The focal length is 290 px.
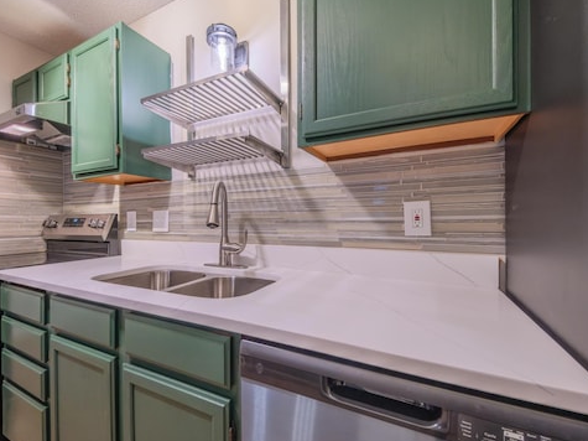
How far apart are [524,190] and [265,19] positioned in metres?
1.32

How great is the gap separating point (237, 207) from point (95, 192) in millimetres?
1208

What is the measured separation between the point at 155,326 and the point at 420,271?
35.7 inches

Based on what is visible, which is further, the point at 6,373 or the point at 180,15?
the point at 180,15

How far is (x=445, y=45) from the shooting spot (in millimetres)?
792

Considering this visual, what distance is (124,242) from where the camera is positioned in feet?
5.84

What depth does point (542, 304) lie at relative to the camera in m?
0.67

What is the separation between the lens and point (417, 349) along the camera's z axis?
0.54 meters

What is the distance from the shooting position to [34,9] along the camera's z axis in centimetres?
168

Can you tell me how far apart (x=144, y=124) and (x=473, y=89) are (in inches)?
59.8

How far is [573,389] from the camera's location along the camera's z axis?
16.9 inches

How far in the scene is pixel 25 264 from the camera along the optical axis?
146 centimetres

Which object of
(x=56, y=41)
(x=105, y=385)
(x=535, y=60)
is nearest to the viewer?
(x=535, y=60)

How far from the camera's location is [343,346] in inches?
22.6

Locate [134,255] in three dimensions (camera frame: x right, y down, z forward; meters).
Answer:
(-0.97, 0.21, 1.73)

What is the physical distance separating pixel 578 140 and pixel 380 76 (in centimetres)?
50

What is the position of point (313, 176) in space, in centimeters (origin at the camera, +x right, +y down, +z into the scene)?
(9, -20, 129)

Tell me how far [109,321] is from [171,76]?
1.40 m

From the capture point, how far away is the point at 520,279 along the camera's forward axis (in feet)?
2.70

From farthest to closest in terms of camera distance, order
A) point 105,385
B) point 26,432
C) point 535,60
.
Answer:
point 26,432
point 105,385
point 535,60

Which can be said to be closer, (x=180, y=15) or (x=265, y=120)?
(x=265, y=120)

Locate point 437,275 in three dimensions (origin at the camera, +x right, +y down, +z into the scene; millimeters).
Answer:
(511, 197, 1054)
